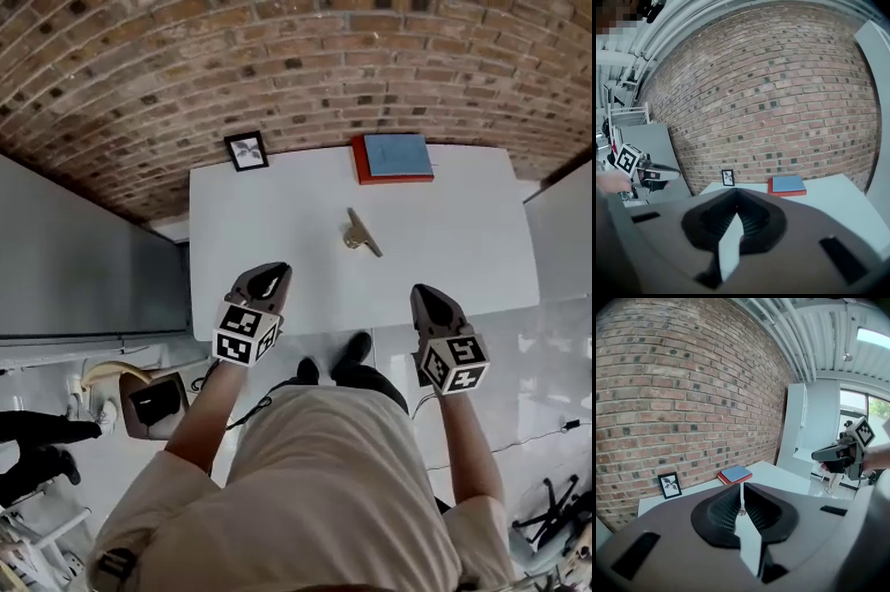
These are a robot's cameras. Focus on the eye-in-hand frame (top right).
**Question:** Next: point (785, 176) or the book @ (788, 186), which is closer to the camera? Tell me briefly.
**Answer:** Of point (785, 176) and the book @ (788, 186), nearest the camera position is the book @ (788, 186).

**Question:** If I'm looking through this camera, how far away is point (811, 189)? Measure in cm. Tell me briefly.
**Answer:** Point (811, 189) has a depth from the camera of 46.3 centimeters.

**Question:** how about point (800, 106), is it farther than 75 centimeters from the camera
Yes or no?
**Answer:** no

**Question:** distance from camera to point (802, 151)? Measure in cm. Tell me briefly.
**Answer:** The range from the camera to point (802, 151) is 54.4 centimeters.

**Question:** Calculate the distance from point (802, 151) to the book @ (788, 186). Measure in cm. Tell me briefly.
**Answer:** The direct distance between point (802, 151) and the book @ (788, 186) works out to 25.9 centimeters.

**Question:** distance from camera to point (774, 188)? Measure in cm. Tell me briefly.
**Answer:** The camera sees point (774, 188) at a depth of 53.3 centimeters.

